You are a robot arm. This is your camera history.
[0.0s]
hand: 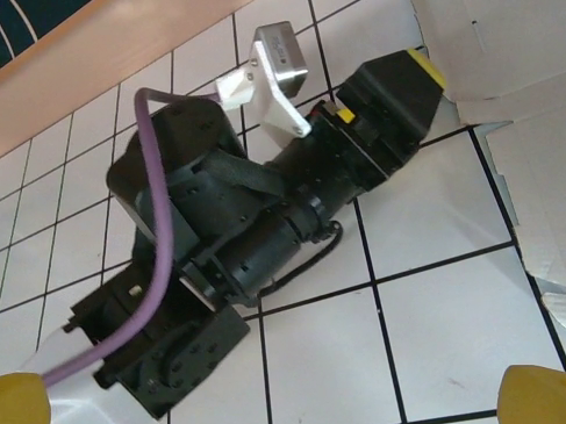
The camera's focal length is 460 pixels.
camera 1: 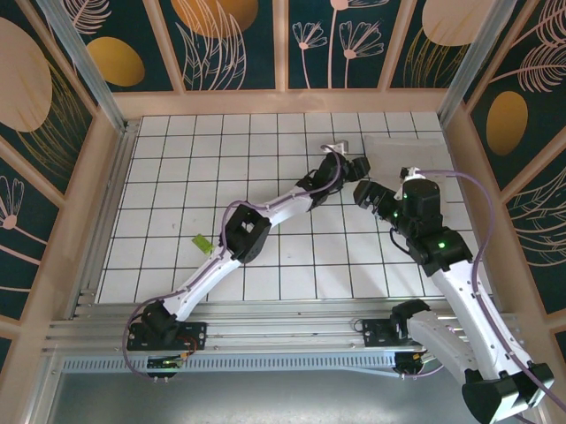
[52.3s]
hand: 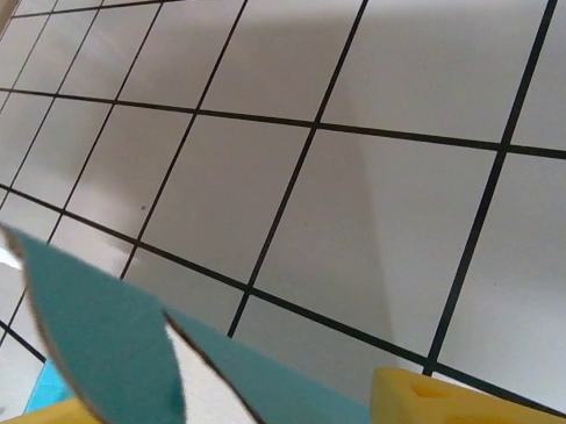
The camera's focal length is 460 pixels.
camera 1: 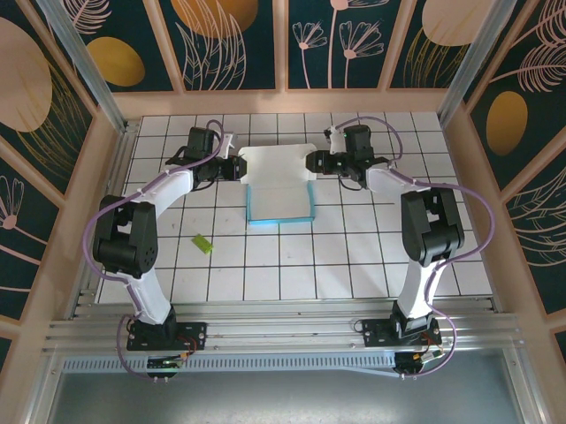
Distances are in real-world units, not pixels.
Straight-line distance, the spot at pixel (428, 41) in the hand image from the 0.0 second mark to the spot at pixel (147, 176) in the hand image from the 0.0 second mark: 29.8 centimeters.
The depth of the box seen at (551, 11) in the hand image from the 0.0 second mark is 36.9 centimeters.
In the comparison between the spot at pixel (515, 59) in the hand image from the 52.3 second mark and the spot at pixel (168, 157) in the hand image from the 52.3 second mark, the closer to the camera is the spot at pixel (515, 59) in the hand image from the 52.3 second mark.
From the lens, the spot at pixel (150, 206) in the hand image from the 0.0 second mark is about 21.3 centimeters away.
